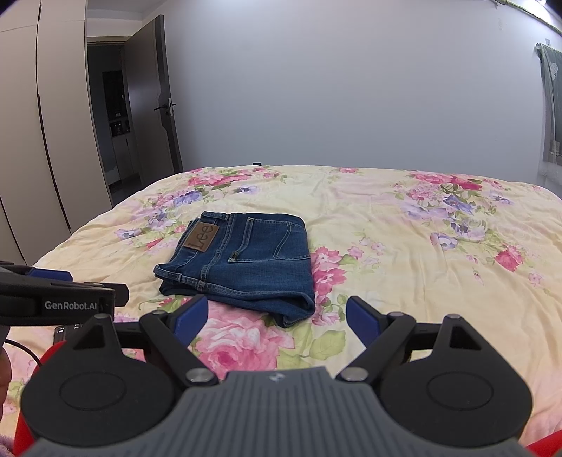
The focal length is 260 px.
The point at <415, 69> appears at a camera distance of 1.44 metres.
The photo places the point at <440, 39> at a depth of 1.23 metres.
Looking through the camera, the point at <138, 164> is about 2.64 metres away.
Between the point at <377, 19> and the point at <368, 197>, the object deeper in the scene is the point at <377, 19>.
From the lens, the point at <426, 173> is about 0.84 metres away.
